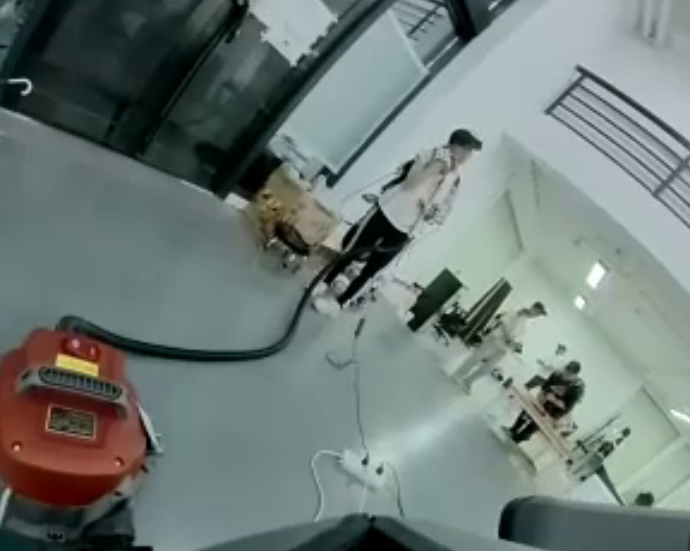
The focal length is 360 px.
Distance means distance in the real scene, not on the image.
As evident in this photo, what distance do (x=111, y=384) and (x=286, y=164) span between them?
111.82 inches

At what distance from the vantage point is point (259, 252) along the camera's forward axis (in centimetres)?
264.4

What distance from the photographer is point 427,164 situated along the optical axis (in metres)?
2.37

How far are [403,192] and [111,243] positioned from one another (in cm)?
174.7

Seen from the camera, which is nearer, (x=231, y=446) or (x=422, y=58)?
(x=231, y=446)

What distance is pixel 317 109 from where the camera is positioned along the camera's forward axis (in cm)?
303.7

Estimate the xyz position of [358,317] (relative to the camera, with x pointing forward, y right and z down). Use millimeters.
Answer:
(3233, 117, 374)

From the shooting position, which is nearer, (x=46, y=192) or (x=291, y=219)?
(x=46, y=192)

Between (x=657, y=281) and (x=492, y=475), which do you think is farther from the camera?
(x=657, y=281)

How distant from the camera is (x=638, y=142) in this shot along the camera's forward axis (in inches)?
141.30

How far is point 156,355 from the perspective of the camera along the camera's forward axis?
1.12 meters

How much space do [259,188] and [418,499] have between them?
9.212 feet

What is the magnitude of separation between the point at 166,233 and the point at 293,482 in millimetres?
1433

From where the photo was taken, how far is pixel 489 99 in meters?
3.66

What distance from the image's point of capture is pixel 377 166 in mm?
3460

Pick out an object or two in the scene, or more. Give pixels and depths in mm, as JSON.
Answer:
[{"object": "vacuum", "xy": [61, 432], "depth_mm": 337}]

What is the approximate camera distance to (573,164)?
3980mm

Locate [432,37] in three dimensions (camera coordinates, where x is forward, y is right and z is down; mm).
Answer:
(3222, 799, -2332)
